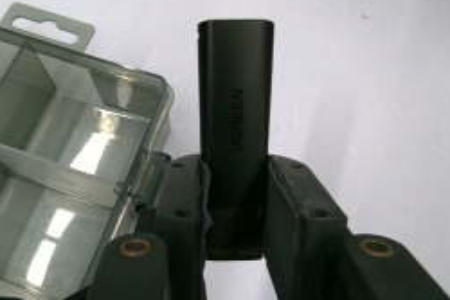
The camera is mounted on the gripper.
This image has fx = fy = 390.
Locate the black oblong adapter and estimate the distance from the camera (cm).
(236, 124), 9.1 centimetres
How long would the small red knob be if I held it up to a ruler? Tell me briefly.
I don't see any small red knob in this image.
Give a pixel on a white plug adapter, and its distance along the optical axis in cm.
I can't tell, because I don't see any white plug adapter.
